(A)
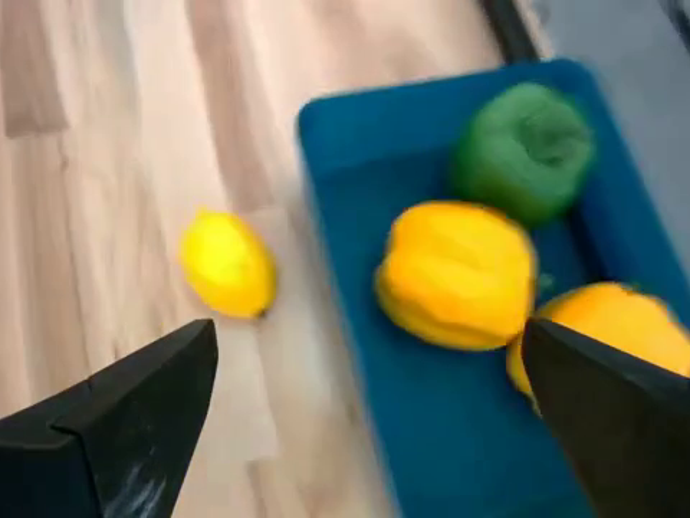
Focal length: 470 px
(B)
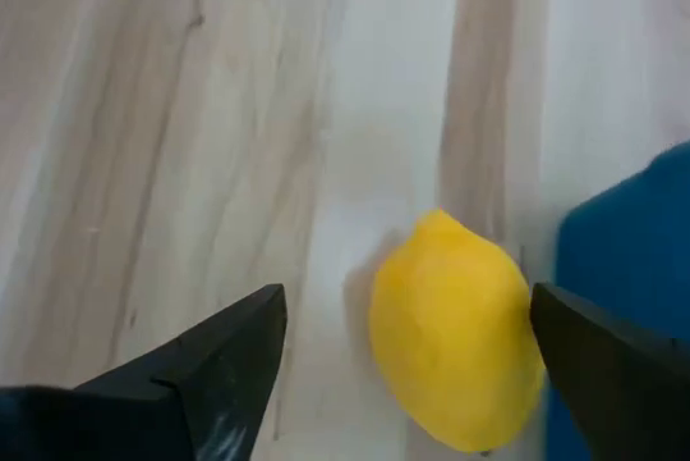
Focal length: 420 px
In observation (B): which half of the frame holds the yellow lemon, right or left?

Right.

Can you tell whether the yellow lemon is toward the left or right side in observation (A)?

Left.

